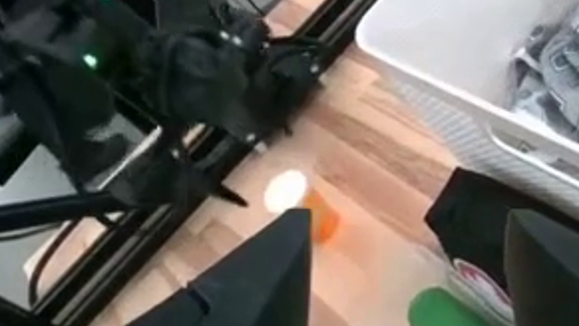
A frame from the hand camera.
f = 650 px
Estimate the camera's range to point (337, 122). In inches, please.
About 28.1 inches
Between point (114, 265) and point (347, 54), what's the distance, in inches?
About 14.2 inches
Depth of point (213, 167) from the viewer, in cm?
About 75.3 centimetres
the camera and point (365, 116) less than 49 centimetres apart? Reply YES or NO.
NO
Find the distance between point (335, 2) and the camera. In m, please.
About 0.817 metres
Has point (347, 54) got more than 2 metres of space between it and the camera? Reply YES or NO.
NO
